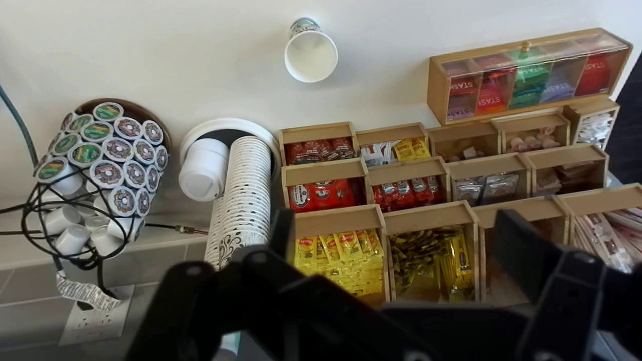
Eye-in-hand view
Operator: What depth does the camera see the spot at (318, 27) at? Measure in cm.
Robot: About 62.6cm from the camera.
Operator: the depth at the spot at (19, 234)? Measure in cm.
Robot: The depth is 86.5cm.
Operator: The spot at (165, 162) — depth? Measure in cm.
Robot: 73.8cm from the camera.
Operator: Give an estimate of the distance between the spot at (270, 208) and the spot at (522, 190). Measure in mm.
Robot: 523mm or so.
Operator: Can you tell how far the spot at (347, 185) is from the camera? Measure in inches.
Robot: Estimated at 28.1in.
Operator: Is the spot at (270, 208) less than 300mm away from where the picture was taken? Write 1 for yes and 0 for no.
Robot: 0
